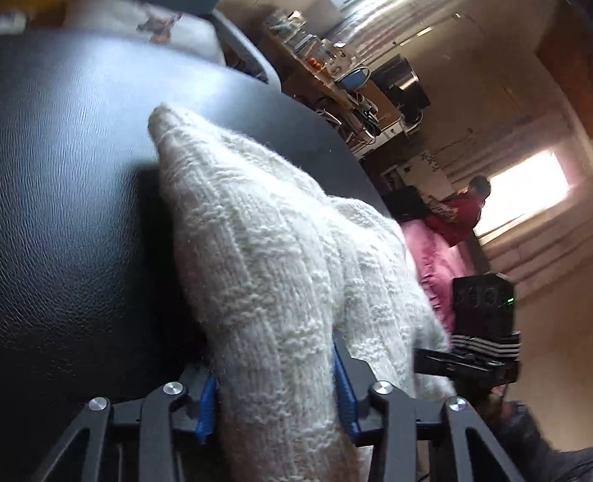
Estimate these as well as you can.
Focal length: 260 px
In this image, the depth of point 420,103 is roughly 2.16 m.
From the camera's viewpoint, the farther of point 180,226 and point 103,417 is point 180,226.
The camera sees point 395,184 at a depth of 2.56 m.
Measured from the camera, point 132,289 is 0.12 m away.
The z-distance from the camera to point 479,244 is 2.37 m.
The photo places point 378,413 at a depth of 0.07 m.
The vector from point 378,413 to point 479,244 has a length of 3.05 m.
